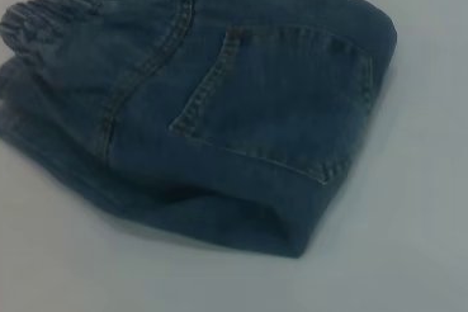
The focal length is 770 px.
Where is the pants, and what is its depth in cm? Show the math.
Position in the image: (202, 104)
Edge pixels: (6, 44), (365, 134)
Span in pixels = √((365 - 6)² + (134 - 44)²) = 370 px
Physical span ≈ 24.7 cm
Distance = focal length × physical span / span in pixels = 770 × 24.7 / 370 = 51.4 cm
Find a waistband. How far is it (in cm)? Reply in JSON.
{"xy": [42, 20], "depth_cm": 50.9}
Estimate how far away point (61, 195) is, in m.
0.530
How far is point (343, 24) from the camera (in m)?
0.554
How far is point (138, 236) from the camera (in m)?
0.510
